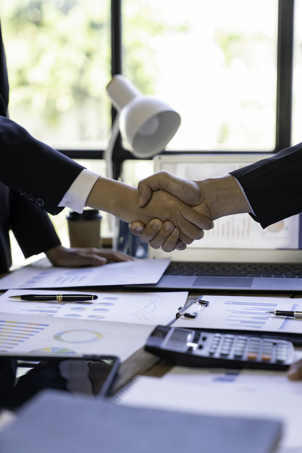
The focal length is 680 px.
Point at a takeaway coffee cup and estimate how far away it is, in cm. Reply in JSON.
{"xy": [85, 228], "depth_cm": 145.8}
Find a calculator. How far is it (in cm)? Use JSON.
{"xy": [220, 348], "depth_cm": 87.2}
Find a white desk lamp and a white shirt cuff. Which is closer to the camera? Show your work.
White desk lamp: pixel (139, 121), depth ≈ 144.7 cm
White shirt cuff: pixel (79, 190), depth ≈ 123.1 cm
Compare the depths: 123.1 < 144.7
Answer: white shirt cuff
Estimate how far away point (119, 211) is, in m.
1.297
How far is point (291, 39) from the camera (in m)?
1.965
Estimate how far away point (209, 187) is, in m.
1.299
